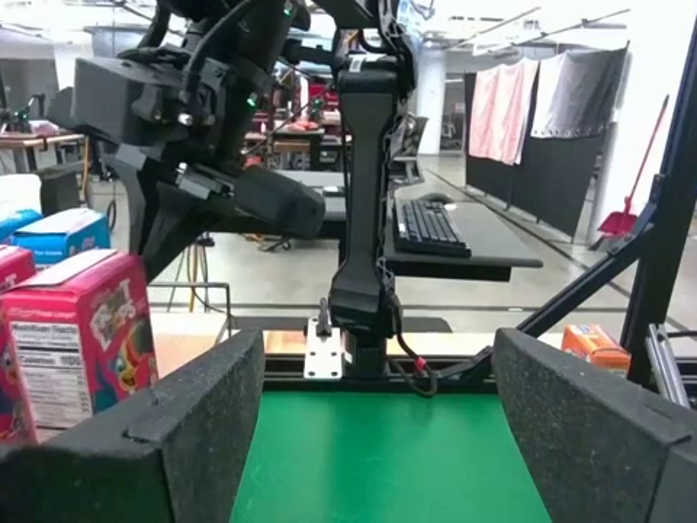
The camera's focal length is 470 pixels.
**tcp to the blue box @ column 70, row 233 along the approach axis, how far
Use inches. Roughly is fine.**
approx. 9 in

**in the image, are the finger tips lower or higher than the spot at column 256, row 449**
higher

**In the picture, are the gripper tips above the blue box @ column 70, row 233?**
no

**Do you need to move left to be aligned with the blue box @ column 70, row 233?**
yes

